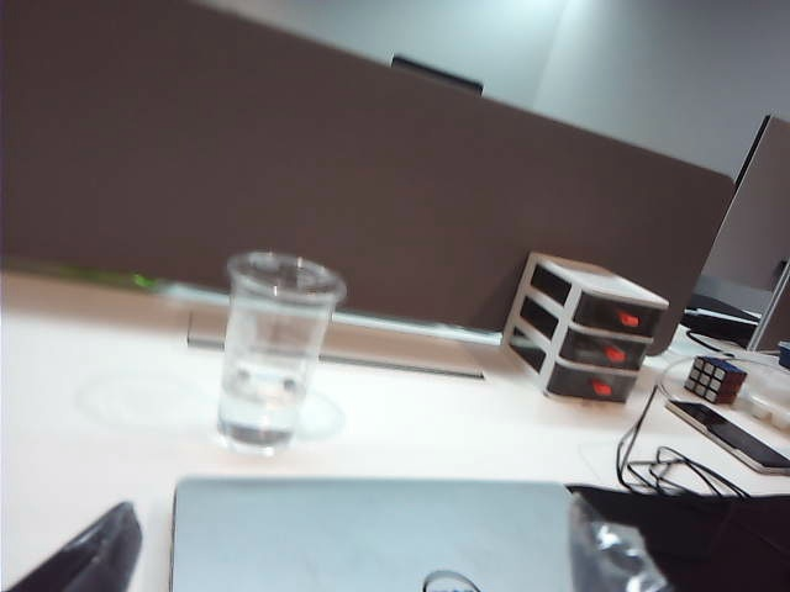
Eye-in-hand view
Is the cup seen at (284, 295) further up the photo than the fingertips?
Yes.

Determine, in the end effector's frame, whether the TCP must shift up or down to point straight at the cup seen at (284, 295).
Down.

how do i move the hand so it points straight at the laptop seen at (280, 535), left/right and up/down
Left: 7.0 cm, down: 22.1 cm.

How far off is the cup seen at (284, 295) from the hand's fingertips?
32.5 cm.

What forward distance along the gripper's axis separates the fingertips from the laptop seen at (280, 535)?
17.0 cm.

